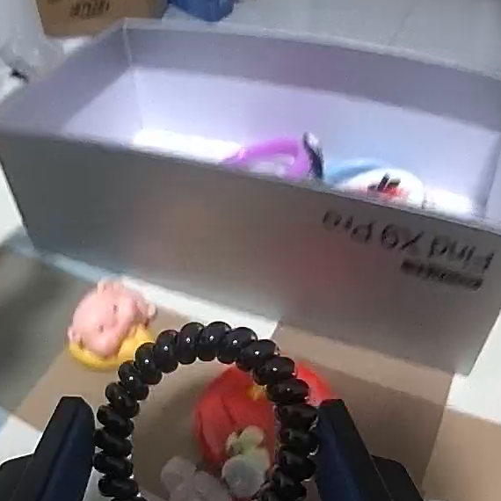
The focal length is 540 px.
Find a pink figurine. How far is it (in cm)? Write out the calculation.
Location: (109, 317)
Endpoints: (81, 361), (138, 293)
Size in pixels = √((138 - 81)² + (361 - 293)²) = 89 px
Physical size ≈ 3.0 cm
Depth = focal length × physical size / size in pixels = 540 × 3.0 / 89 = 18.2 cm
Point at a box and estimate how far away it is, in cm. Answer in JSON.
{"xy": [113, 146], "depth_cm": 16.0}
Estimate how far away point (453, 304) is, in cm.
14.3
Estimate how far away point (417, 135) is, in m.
0.210
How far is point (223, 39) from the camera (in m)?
0.220
